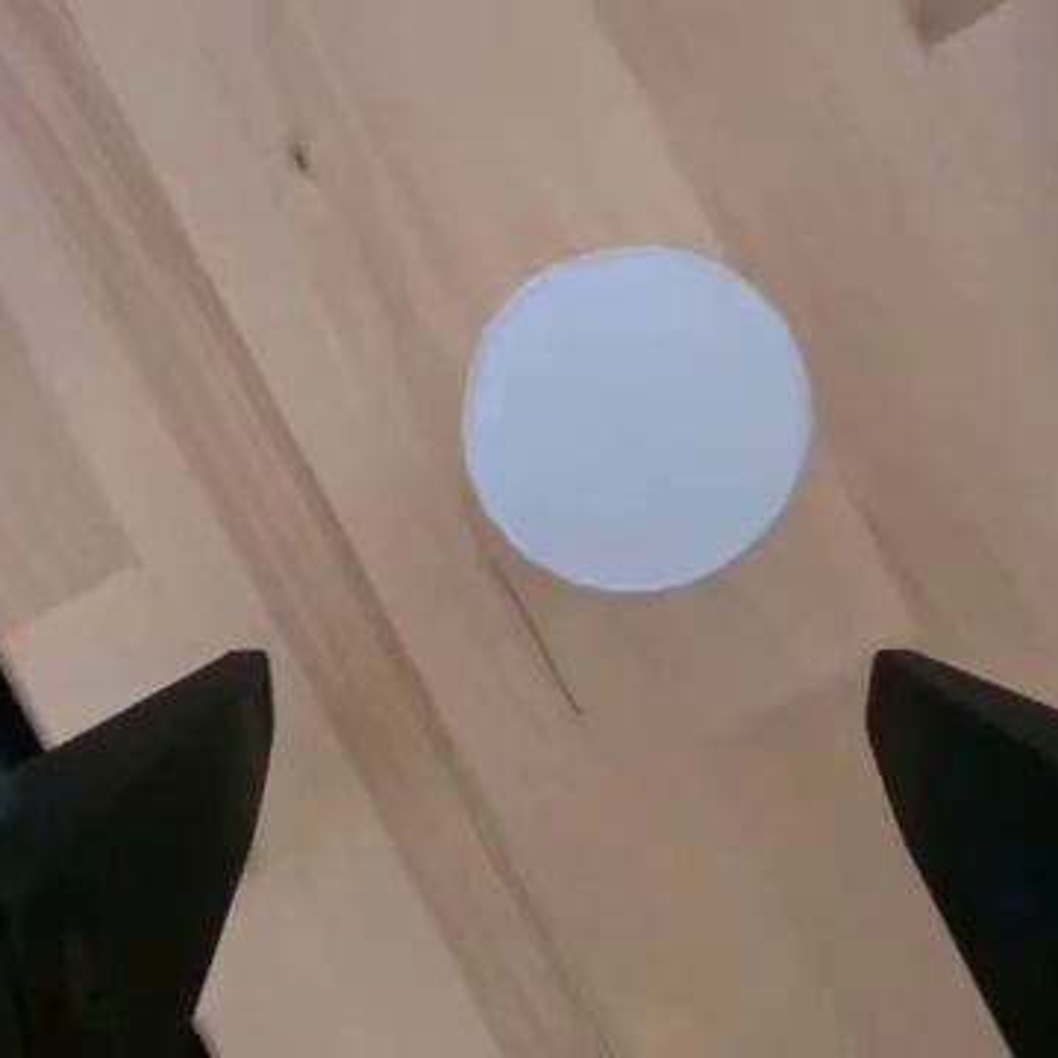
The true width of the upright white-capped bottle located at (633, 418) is 4.5 centimeters.
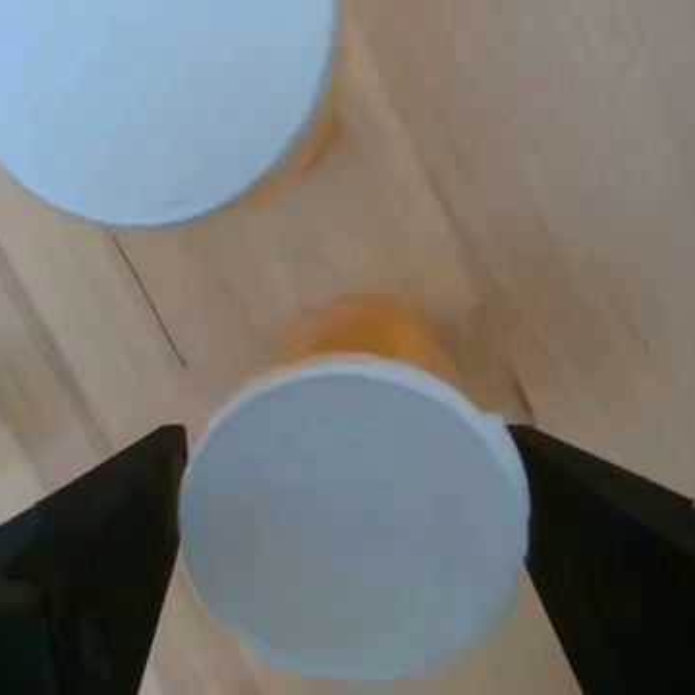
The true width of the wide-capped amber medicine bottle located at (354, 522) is 4.3 centimeters.
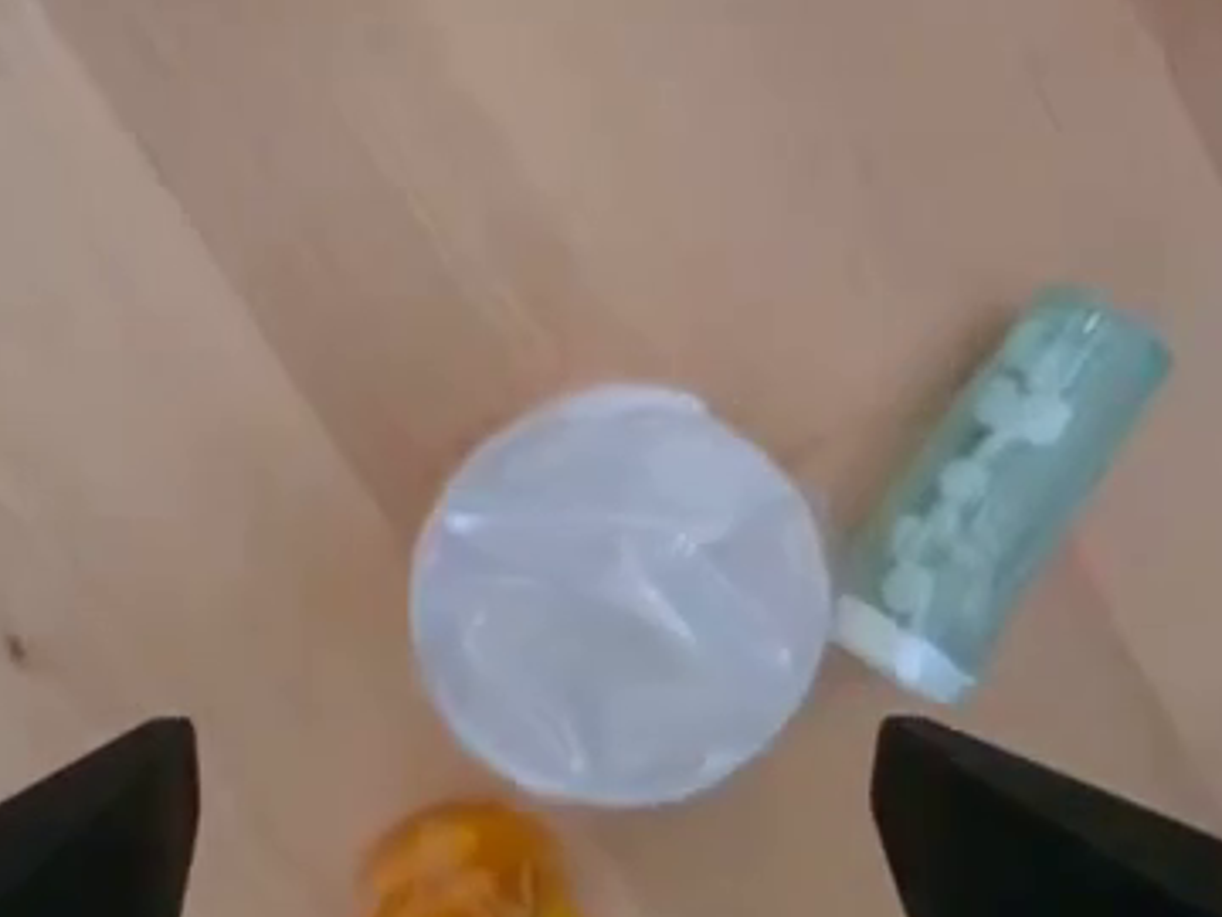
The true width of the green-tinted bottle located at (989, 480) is 2.5 centimeters.
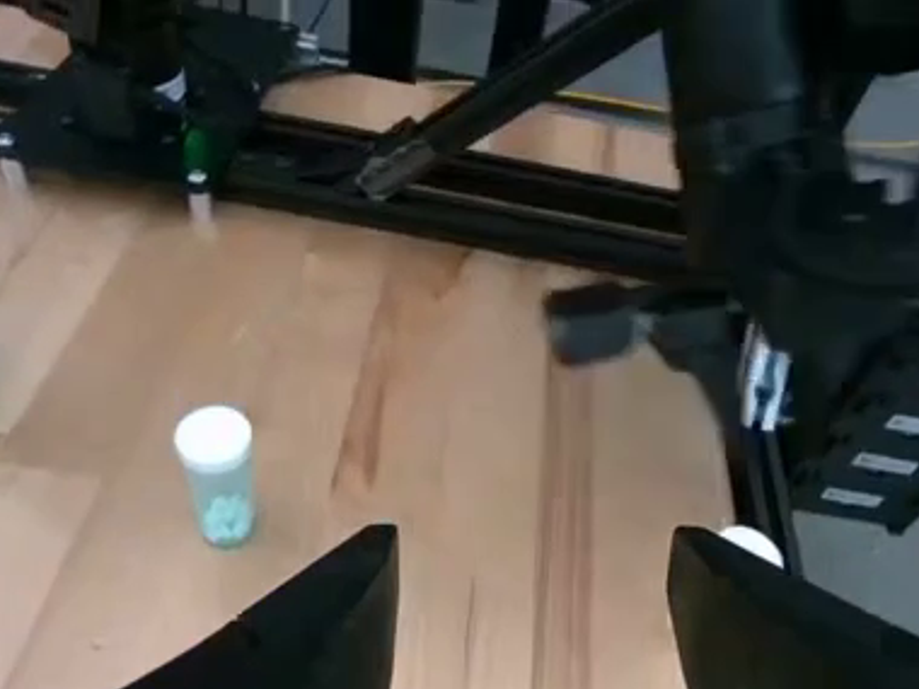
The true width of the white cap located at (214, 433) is 2.5 centimeters.
